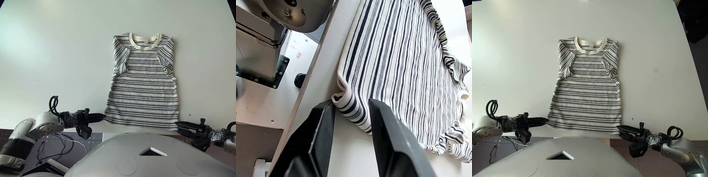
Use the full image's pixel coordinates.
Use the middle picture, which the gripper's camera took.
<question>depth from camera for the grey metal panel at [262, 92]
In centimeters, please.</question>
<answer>about 60.3 cm</answer>
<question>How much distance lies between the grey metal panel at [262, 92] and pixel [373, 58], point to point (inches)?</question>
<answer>about 27.6 in</answer>
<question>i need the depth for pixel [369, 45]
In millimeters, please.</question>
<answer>about 129 mm</answer>
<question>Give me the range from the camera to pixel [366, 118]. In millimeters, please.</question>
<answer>about 105 mm</answer>
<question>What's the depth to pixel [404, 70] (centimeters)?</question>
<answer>about 16.9 cm</answer>
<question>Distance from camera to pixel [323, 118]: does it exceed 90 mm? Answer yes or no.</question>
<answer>no</answer>
